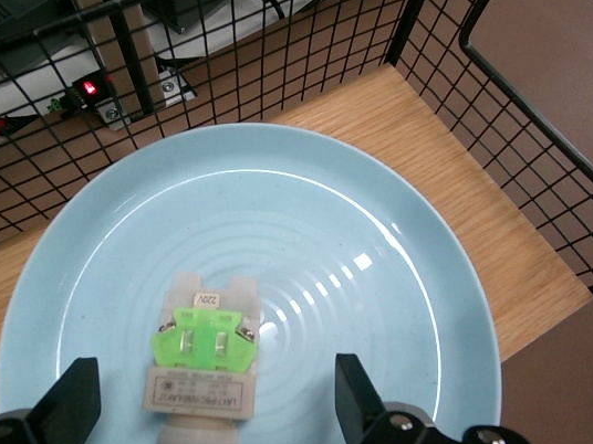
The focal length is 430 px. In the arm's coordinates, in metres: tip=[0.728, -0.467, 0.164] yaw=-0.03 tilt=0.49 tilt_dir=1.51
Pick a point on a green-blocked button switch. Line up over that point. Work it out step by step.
Green-blocked button switch: pixel (200, 362)
Where the gripper would land: (218, 367)
Gap right in the picture ~ -0.005 m
Gap up in the picture ~ 0.001 m
Picture right, in the arm's axes = (cos(yaw), sin(yaw)) = (cos(-0.03), sin(-0.03)) = (1.000, -0.030)
Picture up, in the arm's axes = (-sin(yaw), cos(yaw)) = (0.030, 1.000)
Move = gap right * picture right + gap up * picture up = -0.005 * (1.000, -0.030) + 0.001 * (0.030, 1.000) = (-0.005, 0.001) m
Goal = tip + move = (0.728, -0.467) + (-0.005, 0.001) = (0.723, -0.466) m
Length of the move = sqrt((-0.005)**2 + 0.001**2) = 0.005 m
Already lined up (within 0.02 m)? 0.005 < 0.02, so yes
